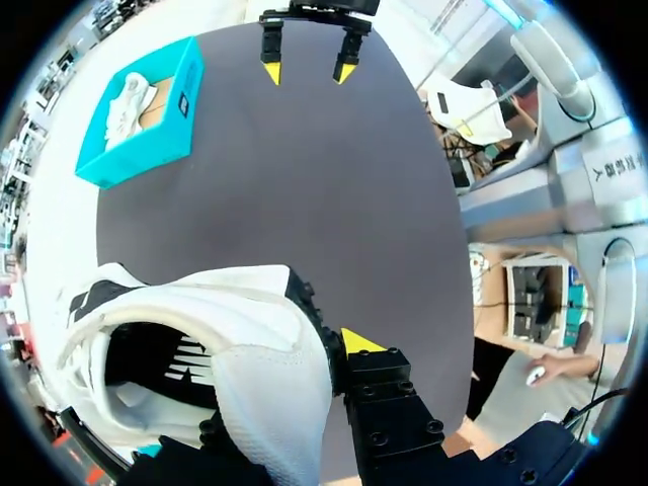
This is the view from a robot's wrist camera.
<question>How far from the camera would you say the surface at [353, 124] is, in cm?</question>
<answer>45.1</answer>
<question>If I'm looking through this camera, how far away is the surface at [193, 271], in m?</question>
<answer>0.372</answer>
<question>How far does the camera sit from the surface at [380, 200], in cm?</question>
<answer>44.4</answer>
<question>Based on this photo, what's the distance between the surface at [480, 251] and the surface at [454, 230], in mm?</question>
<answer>672</answer>
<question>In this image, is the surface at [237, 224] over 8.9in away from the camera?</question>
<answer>yes</answer>
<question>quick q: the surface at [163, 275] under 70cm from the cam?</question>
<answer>yes</answer>
